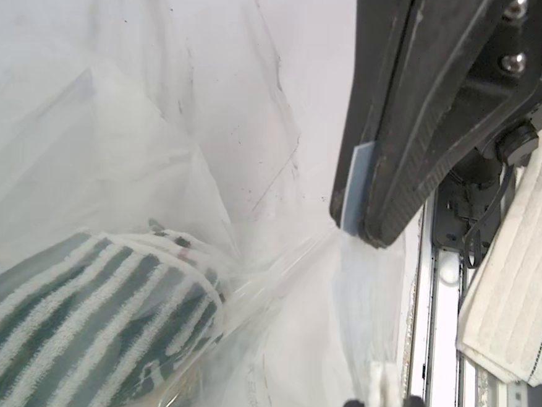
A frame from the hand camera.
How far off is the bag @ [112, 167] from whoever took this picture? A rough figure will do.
439 mm
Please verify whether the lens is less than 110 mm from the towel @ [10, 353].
no
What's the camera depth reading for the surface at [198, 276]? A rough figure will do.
283 mm
